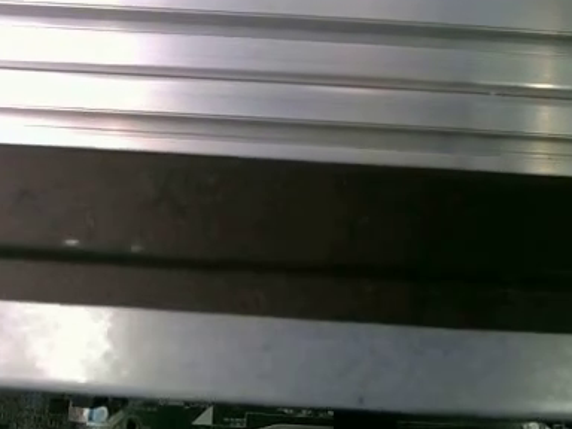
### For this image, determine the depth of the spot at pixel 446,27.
Approximately 22.0 cm.

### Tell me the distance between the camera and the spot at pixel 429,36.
Approximately 22.1 cm.

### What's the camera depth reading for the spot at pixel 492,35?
Approximately 22.0 cm.

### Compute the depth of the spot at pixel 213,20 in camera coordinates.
Approximately 22.6 cm.

